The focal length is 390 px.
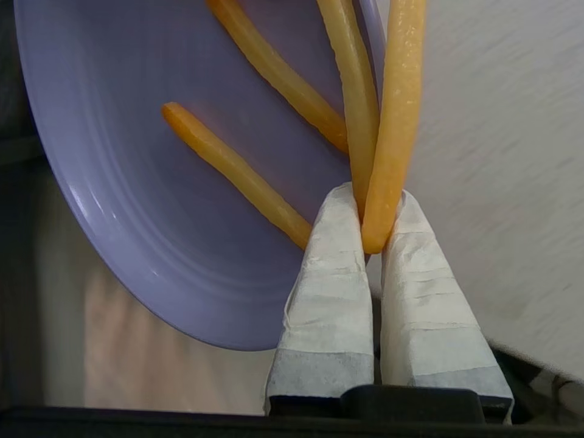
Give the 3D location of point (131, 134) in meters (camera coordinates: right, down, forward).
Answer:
(-0.079, -0.042, 0.204)

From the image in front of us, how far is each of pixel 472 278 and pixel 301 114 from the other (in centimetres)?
16.6

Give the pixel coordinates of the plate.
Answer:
[152, 182]

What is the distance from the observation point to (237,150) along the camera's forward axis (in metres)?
0.18

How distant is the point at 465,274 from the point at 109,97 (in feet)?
0.75

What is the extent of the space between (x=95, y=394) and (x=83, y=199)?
0.35m

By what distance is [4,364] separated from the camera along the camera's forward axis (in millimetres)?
365

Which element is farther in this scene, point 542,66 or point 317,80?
point 542,66

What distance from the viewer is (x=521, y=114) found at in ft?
0.68

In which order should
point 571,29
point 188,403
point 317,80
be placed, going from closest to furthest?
point 317,80 < point 571,29 < point 188,403

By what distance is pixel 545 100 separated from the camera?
20.1 cm

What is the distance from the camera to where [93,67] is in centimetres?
19.6

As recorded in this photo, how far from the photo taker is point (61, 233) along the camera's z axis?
37.0 centimetres

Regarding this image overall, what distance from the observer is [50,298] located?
394mm

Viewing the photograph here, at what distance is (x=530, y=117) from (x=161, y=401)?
427 mm

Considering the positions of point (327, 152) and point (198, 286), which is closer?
point (327, 152)

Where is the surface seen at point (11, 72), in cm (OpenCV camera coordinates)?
(-15.6, -8.3, 23.5)

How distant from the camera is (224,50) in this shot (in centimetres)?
17.2
